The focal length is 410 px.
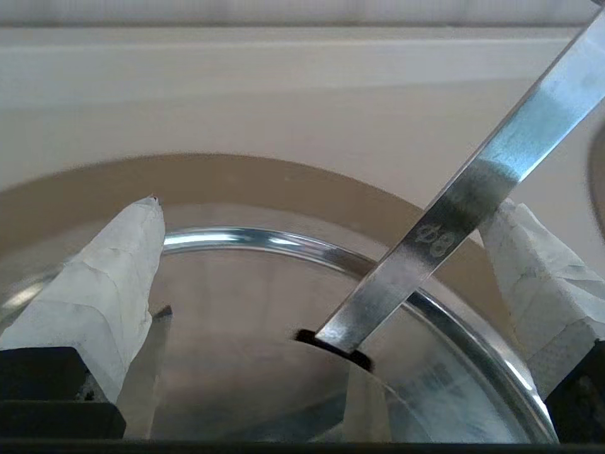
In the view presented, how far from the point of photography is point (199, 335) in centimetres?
14.4

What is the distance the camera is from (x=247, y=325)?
14.9 cm

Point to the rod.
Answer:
[480, 183]

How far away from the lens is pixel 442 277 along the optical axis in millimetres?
173

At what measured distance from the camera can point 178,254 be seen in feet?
0.506

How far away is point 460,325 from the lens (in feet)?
0.534

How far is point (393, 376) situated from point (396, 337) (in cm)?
1.5

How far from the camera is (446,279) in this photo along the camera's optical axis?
6.80 inches

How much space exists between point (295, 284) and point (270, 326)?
20 millimetres

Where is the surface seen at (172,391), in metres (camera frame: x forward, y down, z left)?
(0.132, 0.054, 0.043)

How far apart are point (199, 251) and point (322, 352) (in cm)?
6.0

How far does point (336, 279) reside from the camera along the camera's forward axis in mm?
167

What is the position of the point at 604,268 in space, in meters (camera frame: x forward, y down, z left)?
(0.208, 0.021, -0.150)

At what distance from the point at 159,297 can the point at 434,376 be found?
107mm

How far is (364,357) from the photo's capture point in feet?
0.506
